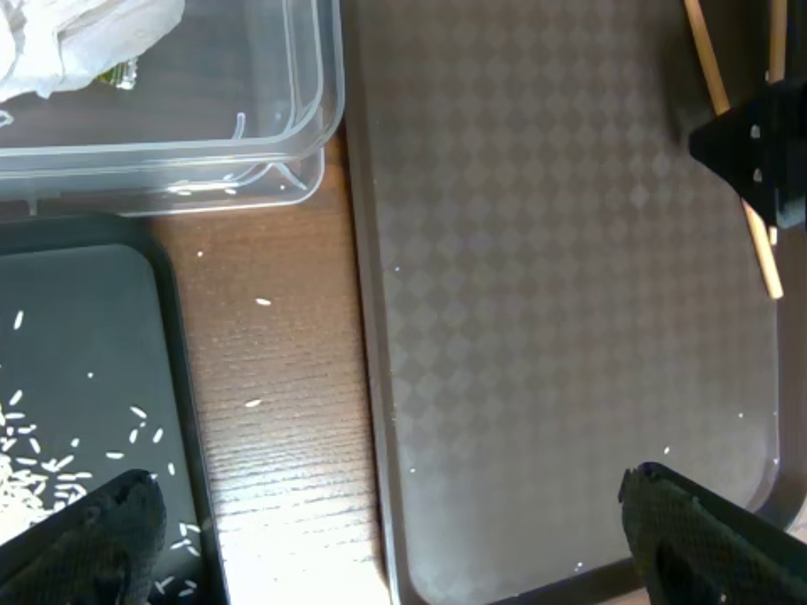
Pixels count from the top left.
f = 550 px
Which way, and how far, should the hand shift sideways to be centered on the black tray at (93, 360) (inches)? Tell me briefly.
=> Roughly 4.9 inches to the left.
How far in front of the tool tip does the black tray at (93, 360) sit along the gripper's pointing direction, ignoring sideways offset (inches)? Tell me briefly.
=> The black tray at (93, 360) is 4.9 inches ahead.
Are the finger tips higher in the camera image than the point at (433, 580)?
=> Yes.
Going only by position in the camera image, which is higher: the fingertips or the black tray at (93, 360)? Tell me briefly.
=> The black tray at (93, 360) is higher in the camera image.
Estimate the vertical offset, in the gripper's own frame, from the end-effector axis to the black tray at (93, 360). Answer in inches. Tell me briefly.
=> Shift 2.0 inches down.
